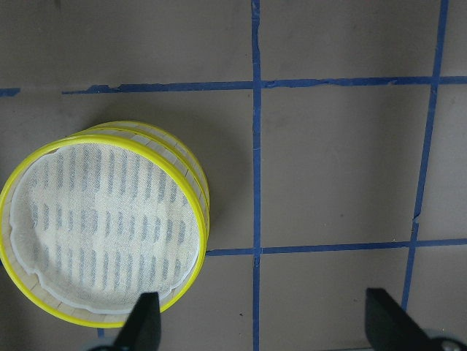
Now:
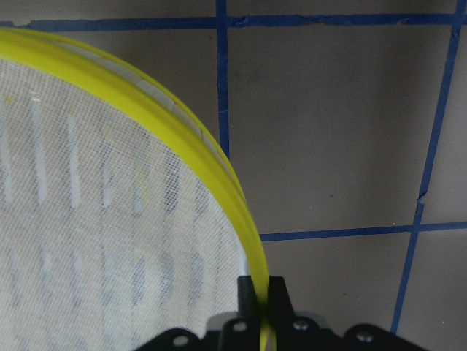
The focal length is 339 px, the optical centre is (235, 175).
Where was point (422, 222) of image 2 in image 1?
[417, 239]
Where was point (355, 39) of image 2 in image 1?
[357, 96]
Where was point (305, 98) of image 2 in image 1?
[319, 139]
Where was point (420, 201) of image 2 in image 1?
[415, 221]
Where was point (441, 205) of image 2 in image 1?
[433, 225]
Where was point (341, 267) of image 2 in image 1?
[351, 276]
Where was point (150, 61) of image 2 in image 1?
[204, 112]
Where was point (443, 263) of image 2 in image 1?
[438, 275]
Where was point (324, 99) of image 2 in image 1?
[334, 140]
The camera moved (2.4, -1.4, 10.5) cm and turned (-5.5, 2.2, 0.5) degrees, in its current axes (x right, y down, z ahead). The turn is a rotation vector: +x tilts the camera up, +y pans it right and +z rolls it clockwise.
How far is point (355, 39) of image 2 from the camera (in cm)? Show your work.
Same point in image 1: (357, 96)
Lens distortion: small
With the camera's turn undone = (357, 96) rotated by (5.5, -2.2, -0.5) degrees = (345, 61)
Parallax in y = 61 - 39 = 22 px
Pixels from centre = 61 - 175 = -114 px
Depth = (focal length × move down - pixels from centre × move ahead) / parallax = (339 × (-1.4) - (-114) × 10.5) / 22 = (-474.6 - (-1197)) / 22 = 722.4 / 22 = 32.8 cm
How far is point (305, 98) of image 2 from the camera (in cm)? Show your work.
Same point in image 1: (319, 139)
Lens distortion: small
With the camera's turn undone = (319, 139) rotated by (5.5, -2.2, -0.5) degrees = (306, 105)
Parallax in y = 105 - 98 = 7 px, too small to triangulate
Depth by eye ≈ 34.9 cm
